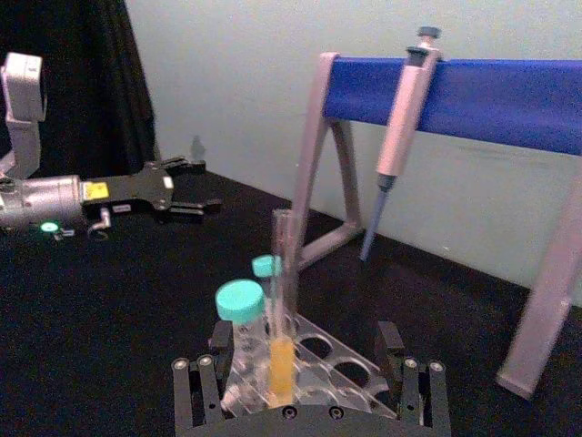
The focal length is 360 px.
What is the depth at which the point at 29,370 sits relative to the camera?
1.159 ft

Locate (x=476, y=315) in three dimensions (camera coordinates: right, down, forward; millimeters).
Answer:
(214, 110, 405)

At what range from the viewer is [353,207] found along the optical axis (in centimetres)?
55.6

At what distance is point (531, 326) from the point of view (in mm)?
299

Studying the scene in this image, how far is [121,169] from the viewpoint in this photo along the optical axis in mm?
1013

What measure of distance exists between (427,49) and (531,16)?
0.469 ft

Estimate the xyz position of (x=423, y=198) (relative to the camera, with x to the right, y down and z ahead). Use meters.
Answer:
(0.193, -0.030, 0.512)

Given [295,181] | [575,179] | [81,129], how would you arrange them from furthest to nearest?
[81,129], [295,181], [575,179]

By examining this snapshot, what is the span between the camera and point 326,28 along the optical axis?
52.6 cm

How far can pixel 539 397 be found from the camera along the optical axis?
0.31 meters

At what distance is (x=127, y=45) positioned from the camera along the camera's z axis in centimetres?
89.6

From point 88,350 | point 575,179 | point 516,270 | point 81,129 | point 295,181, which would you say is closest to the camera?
point 575,179

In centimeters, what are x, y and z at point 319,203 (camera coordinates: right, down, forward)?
(5.7, -2.8, 66.4)

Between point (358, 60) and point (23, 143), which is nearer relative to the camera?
point (23, 143)

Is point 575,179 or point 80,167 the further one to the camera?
point 80,167

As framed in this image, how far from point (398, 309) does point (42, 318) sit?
0.42 meters

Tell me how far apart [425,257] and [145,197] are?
38.5 centimetres

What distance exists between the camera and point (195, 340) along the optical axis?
0.38 m

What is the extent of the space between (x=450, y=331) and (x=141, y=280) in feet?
1.27

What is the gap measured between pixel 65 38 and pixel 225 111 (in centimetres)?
44.7

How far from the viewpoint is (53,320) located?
0.42 metres

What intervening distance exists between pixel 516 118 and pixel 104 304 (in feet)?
1.57

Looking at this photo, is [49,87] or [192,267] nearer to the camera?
[192,267]
